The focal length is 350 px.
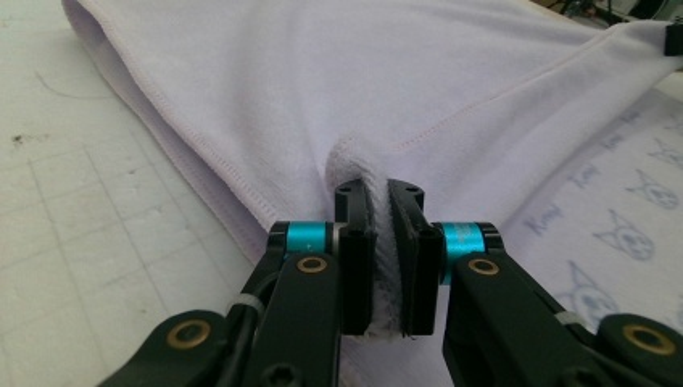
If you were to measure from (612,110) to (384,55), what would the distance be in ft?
0.530

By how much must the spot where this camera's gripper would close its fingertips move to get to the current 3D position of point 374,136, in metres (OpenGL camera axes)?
(0.008, 0.038, -0.073)

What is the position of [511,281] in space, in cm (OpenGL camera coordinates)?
(3.2, -1.7, -6.7)

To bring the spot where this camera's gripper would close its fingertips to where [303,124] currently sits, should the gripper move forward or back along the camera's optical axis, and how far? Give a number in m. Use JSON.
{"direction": "forward", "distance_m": 0.064}

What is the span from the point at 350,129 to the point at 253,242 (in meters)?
0.091

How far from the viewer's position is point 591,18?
254.9 cm

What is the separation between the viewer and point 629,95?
25.0cm

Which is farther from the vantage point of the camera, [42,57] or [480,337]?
[42,57]

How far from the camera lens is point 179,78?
18.7cm

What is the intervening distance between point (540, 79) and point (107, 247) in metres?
0.257

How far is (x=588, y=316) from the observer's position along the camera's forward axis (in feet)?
0.436

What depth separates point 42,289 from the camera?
11.2cm

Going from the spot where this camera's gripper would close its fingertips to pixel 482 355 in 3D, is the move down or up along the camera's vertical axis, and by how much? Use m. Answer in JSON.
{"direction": "down", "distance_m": 0.023}

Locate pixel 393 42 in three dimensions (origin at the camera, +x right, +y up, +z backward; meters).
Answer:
(0.040, 0.118, -0.272)

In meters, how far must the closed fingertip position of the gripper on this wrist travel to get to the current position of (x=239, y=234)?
0.048

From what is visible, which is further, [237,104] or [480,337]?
[237,104]

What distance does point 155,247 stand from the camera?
12.8 centimetres

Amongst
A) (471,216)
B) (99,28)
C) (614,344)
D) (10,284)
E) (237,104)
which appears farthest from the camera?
(99,28)

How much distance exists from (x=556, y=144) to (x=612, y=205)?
4.4 centimetres

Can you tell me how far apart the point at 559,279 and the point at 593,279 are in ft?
0.057

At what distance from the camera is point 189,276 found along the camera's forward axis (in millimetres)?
123

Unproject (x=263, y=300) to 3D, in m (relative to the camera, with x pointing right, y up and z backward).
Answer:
(-0.016, -0.021, -0.069)

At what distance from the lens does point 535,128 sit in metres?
0.208

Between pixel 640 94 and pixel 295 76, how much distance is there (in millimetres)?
251

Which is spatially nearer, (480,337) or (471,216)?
(480,337)

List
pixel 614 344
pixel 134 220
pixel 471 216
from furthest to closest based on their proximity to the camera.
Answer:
pixel 471 216
pixel 134 220
pixel 614 344

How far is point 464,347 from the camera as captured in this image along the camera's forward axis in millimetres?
70
